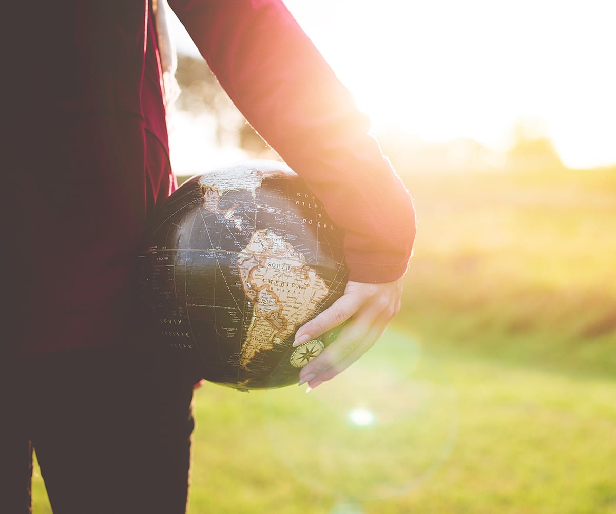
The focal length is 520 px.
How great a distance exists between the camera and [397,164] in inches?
1153

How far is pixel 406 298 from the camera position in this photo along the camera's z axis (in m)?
14.0

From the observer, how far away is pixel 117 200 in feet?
5.15

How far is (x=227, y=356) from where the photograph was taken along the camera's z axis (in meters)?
1.82

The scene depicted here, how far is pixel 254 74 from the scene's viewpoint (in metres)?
1.55

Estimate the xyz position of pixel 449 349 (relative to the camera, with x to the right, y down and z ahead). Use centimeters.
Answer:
(302, 198, 1099)

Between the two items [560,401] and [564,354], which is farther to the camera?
[564,354]

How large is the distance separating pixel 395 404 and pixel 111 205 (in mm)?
6148

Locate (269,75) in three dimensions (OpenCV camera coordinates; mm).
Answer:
(-115, -541, 1536)

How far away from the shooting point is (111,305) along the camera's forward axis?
1.59 metres

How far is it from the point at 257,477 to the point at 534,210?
16.5 metres

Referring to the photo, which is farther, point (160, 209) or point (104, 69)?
point (160, 209)

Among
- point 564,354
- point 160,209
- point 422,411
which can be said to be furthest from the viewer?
point 564,354

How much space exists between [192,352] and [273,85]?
927mm

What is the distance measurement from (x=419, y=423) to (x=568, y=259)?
8.91 m

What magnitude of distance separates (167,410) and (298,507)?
125 inches

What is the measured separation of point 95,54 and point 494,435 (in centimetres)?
589

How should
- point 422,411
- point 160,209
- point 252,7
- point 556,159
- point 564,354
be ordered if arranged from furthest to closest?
point 556,159, point 564,354, point 422,411, point 160,209, point 252,7

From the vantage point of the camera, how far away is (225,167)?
79.5 inches

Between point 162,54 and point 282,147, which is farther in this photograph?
point 162,54

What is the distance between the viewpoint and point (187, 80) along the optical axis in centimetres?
2409

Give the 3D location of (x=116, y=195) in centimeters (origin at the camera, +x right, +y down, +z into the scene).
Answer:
(-58, -19, 156)

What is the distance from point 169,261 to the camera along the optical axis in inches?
69.6
